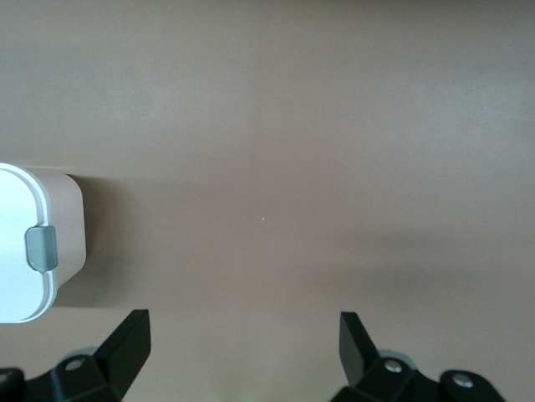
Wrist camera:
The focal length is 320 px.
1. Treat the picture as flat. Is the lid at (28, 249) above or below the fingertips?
Above
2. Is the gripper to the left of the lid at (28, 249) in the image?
No
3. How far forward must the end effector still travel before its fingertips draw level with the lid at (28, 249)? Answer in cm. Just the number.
28.8
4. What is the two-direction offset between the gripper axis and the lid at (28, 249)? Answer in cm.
left: 32.5, down: 3.9
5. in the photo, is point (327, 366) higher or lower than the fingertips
Lower
